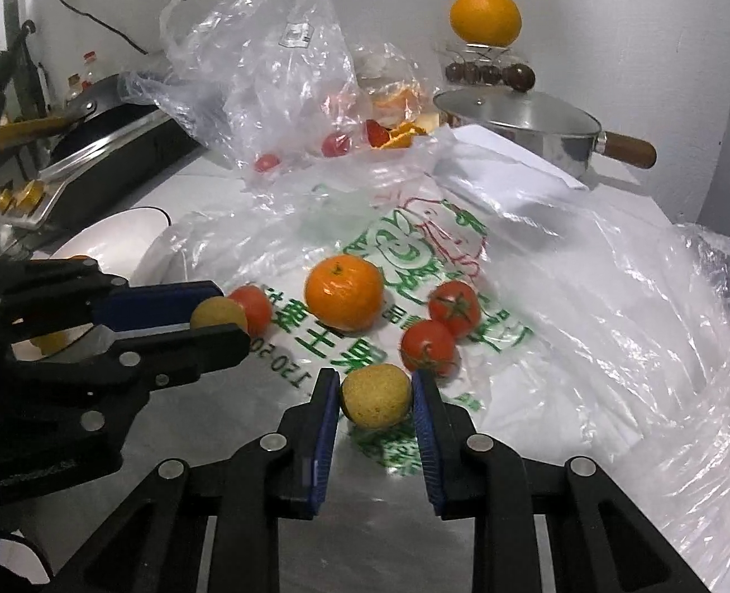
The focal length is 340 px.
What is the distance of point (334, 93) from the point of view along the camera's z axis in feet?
0.964

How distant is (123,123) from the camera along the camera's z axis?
1.121 feet

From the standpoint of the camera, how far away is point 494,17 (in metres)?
0.296

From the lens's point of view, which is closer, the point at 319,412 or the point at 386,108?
the point at 319,412

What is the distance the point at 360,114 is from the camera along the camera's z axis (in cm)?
30.9

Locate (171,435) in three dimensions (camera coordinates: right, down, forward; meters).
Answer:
(-0.094, 0.068, 0.139)

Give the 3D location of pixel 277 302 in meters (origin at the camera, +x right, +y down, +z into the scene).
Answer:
(-0.053, 0.004, 0.203)

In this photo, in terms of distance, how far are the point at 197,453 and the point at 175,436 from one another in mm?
17

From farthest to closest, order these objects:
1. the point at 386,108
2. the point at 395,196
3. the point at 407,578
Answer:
the point at 386,108 > the point at 395,196 > the point at 407,578

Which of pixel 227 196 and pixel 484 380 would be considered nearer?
pixel 484 380

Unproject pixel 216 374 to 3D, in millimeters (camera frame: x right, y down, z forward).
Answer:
(-78, 41, 167)

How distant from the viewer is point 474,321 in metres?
0.156

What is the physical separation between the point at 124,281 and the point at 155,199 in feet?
0.965

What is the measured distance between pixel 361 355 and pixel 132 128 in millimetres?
421

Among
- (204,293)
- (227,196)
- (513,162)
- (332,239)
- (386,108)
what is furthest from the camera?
(386,108)

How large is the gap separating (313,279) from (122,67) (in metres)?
0.871

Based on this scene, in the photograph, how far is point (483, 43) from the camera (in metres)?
0.338

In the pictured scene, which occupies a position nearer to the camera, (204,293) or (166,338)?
(166,338)

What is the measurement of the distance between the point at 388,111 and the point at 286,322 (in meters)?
0.284

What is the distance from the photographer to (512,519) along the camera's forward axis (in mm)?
52

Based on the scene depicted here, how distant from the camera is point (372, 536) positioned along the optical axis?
0.344 ft

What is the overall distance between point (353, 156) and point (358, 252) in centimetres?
6.1

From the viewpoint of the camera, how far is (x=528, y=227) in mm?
161
